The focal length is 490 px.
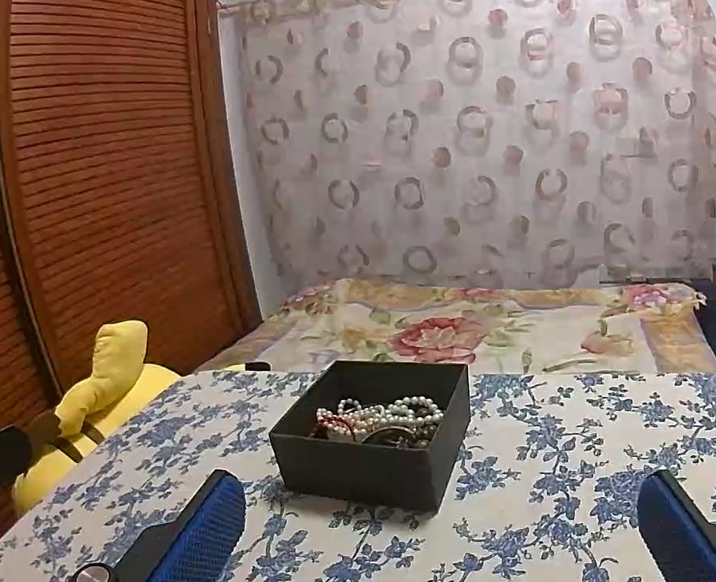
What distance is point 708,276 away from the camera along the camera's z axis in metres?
1.815

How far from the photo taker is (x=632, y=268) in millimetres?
1980

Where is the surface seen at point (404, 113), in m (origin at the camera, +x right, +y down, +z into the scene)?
(0.191, -0.822, 2.128)

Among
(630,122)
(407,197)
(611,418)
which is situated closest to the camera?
(611,418)

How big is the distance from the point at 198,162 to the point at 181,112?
16.8 centimetres

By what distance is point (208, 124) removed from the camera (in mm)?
1411

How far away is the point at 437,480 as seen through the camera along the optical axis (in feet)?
1.030

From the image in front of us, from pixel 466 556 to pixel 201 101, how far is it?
1446 millimetres

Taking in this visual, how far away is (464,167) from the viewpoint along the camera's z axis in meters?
2.119

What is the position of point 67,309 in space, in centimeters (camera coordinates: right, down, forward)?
(-63.8, 2.1, 92.0)

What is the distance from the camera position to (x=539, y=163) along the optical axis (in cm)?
200.5

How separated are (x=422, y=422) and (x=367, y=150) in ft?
6.579

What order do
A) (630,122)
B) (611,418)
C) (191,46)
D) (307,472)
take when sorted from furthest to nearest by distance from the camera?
(630,122) → (191,46) → (611,418) → (307,472)

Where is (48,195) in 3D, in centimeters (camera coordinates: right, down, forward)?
(-67.2, -21.7, 87.5)

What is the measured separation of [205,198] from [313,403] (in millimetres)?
1169

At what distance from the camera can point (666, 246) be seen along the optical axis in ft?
6.164

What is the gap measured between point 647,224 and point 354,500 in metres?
2.070

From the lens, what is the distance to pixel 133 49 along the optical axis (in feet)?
3.550

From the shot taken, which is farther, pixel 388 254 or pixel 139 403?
pixel 388 254

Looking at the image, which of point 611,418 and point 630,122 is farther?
point 630,122

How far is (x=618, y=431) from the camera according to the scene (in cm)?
35.7

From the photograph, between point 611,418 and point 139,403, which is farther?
point 139,403

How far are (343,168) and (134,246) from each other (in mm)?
1343
